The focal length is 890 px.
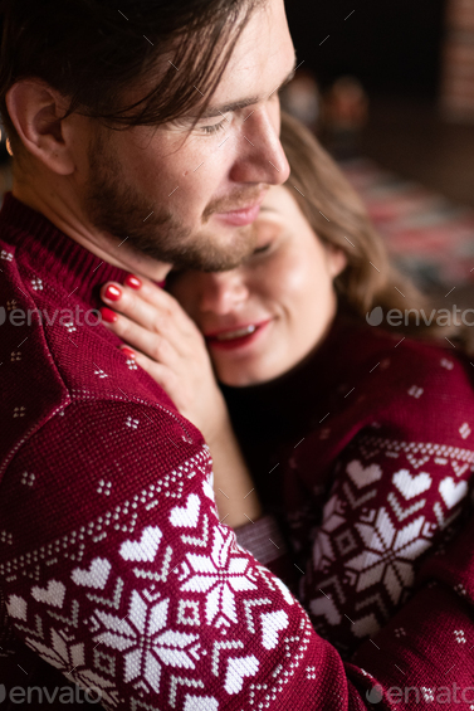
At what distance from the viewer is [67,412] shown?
77cm

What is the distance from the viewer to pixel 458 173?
13.5 ft

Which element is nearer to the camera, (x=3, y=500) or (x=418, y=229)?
(x=3, y=500)

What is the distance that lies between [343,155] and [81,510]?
3.72 m

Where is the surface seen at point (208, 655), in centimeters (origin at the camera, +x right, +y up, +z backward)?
(-2, -25, -75)

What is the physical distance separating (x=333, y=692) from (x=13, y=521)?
0.32 metres

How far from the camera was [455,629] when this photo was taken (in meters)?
0.87

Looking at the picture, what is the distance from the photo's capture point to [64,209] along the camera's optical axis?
3.17 ft

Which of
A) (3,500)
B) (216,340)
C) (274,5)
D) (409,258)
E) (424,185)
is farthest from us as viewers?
(424,185)

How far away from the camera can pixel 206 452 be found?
2.78 feet

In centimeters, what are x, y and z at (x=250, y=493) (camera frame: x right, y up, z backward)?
(2, -18, -116)

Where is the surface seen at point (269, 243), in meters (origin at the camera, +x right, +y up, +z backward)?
(0.04, 0.15, -1.21)

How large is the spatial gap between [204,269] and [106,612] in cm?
46

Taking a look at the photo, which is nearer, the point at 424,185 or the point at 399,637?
the point at 399,637

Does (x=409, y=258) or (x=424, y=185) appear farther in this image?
(x=424, y=185)

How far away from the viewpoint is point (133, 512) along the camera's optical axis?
747mm

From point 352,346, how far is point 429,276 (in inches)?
78.9

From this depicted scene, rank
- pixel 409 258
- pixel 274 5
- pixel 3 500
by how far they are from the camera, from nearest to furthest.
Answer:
pixel 3 500 → pixel 274 5 → pixel 409 258

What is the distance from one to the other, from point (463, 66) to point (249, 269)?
403 cm

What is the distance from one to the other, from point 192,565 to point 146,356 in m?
0.31

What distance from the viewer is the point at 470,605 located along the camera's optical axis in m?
0.88

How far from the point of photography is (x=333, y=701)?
80cm

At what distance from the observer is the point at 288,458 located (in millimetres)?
1133
